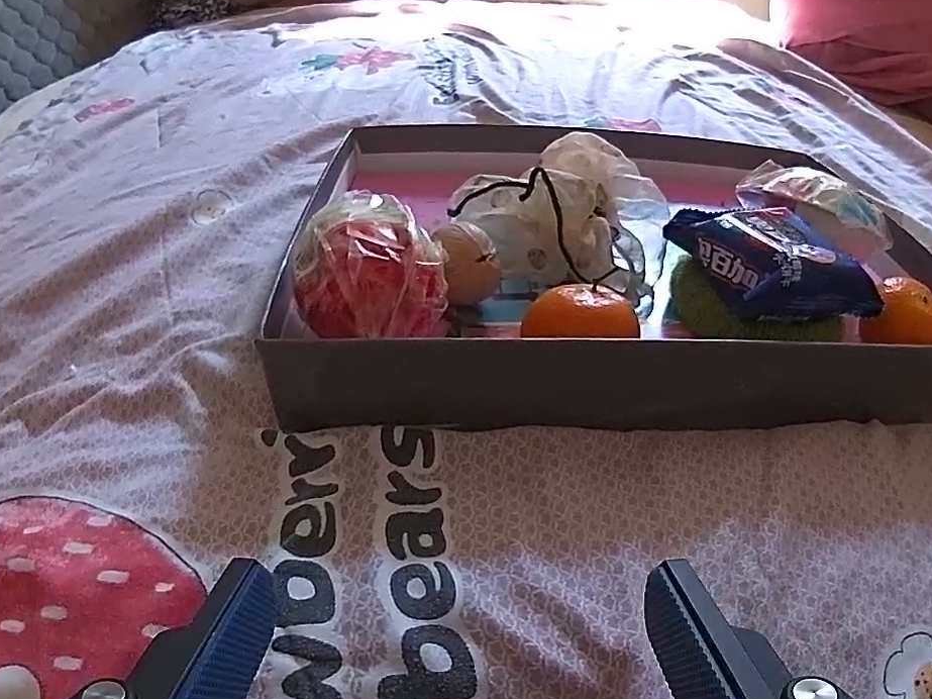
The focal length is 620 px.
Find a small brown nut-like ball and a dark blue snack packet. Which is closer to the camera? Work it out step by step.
Small brown nut-like ball: at (467, 260), depth ≈ 22.6 cm
Dark blue snack packet: at (769, 265), depth ≈ 19.4 cm
Comparison: 19.4 < 22.6
Answer: dark blue snack packet
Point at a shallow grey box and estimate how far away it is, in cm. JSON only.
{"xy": [628, 384], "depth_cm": 18.8}
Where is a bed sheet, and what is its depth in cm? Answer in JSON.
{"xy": [73, 318], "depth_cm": 24.2}
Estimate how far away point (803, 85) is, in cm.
59.8
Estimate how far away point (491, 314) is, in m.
0.242
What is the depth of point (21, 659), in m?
0.125
